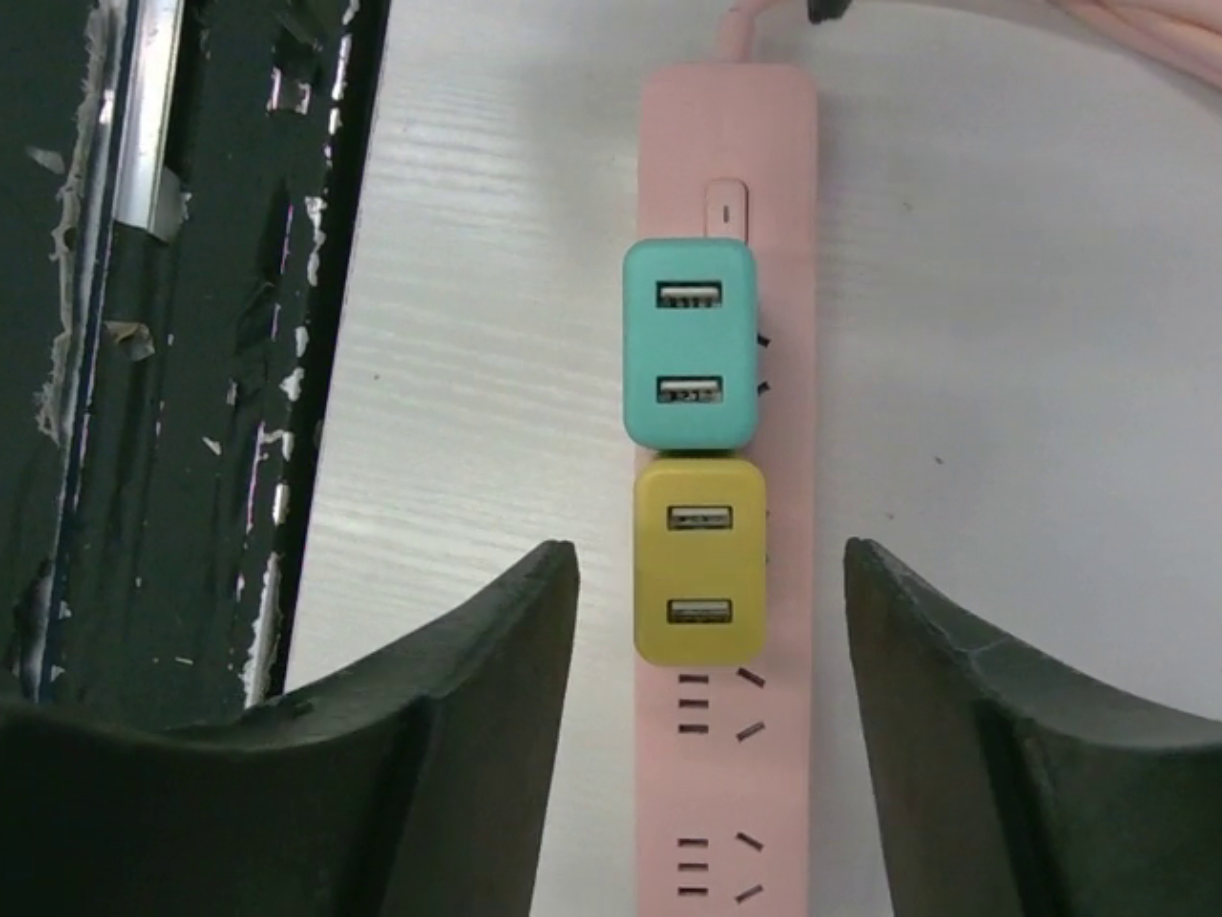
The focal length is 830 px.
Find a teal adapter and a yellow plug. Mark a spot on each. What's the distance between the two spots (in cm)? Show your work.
Teal adapter: pixel (688, 276), depth ≈ 15.5 cm
Yellow plug: pixel (699, 495), depth ≈ 15.7 cm
Difference across the image ≈ 4.1 cm
Depth difference = 15.7 - 15.5 = 0.2 cm
Total distance = sqrt(difference across the image^2 + depth difference^2) = sqrt(4.1^2 + 0.2^2) = 4.1 cm
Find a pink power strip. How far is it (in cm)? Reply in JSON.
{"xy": [728, 113], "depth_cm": 20.0}
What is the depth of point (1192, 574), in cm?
22.9
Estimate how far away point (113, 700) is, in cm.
23.4
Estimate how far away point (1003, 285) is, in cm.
22.7
